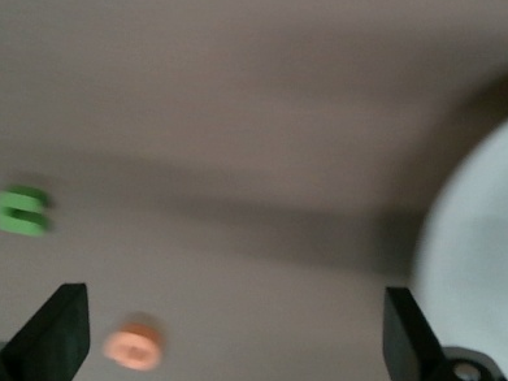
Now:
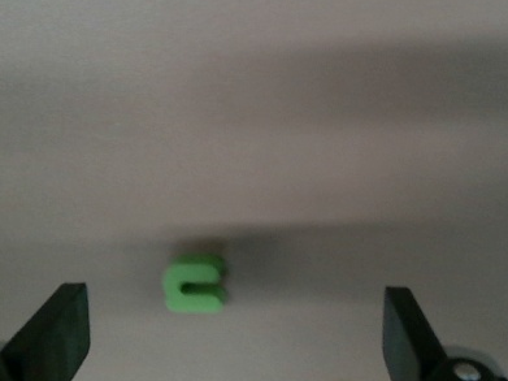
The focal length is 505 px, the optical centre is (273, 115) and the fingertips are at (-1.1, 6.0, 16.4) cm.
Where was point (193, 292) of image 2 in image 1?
[20, 217]
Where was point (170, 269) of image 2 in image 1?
[2, 196]
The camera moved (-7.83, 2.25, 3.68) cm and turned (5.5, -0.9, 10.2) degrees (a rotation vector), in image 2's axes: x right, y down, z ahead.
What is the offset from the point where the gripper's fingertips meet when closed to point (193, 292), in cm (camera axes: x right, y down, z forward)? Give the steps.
Match in image 1: (20, 217)
Lens distortion: small
Without the rotation = (20, 217) rotated by (-5.5, 0.9, -10.2) degrees = (50, 311)
Shift in x = 50 - 193 = -143 px
Pixels from centre = 50 - 273 = -223 px
Depth = (focal length · move right - pixels from centre · move ahead) / shift = (505 · (-7.83) - (-223) · 3.68) / (-143) = (-3954.15 - (-820.64)) / (-143) = -3133.51 / (-143) = 21.9 cm
Right of the camera = (x - centre x) · depth / focal length = (193 - 273) · 21.9 / 505 = -3.5 cm
Down from the camera = (y - centre y) · depth / focal length = (292 - 115) · 21.9 / 505 = 7.7 cm
From the fingertips = (right, down, depth) - fingertips = (-3.5, 7.7, 21.9) - (-1.1, 6.0, 16.4) = (-2.4, 1.7, 5.5) cm
Between the fingers? no
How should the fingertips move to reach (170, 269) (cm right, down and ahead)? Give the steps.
Match in image 1: (2, 196)
Lens distortion: small
Without the rotation = (2, 196) rotated by (-5.5, 0.9, -10.2) degrees = (29, 293)
Shift in x = 29 - 170 = -141 px
Pixels from centre = 29 - 273 = -244 px
Depth = (focal length · move right - pixels from centre · move ahead) / shift = (505 · (-7.83) - (-244) · 3.68) / (-141) = (-3954.15 - (-897.92)) / (-141) = -3056.23 / (-141) = 21.7 cm
Right of the camera = (x - centre x) · depth / focal length = (170 - 273) · 21.7 / 505 = -4.4 cm
Down from the camera = (y - centre y) · depth / focal length = (269 - 115) · 21.7 / 505 = 6.6 cm
From the fingertips = (right, down, depth) - fingertips = (-4.4, 6.6, 21.7) - (-1.1, 6.0, 16.4) = (-3.3, 0.6, 5.3) cm
Between the fingers? no
